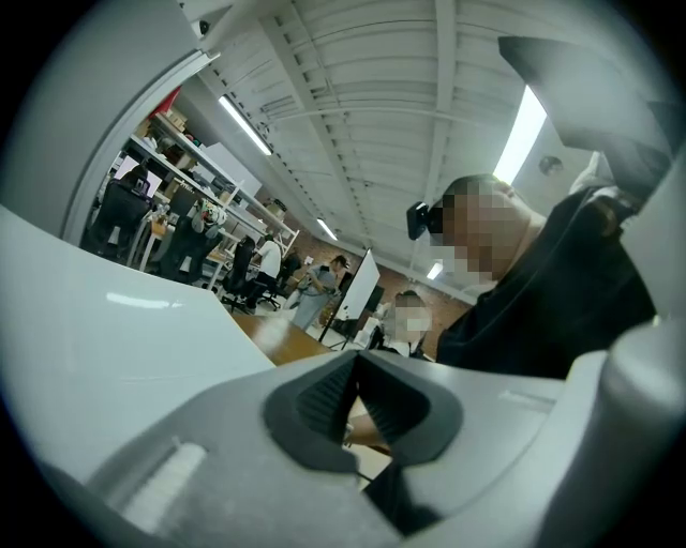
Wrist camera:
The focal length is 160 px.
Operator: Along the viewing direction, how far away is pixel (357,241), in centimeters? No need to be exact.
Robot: 489 cm.
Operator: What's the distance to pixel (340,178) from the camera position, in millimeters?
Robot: 2347 mm.
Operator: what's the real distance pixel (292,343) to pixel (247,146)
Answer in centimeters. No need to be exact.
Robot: 343 cm.
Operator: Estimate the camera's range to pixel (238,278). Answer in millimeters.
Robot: 1931 mm.
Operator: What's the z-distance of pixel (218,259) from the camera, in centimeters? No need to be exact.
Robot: 158 cm.
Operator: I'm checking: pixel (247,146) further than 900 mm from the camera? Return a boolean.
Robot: True
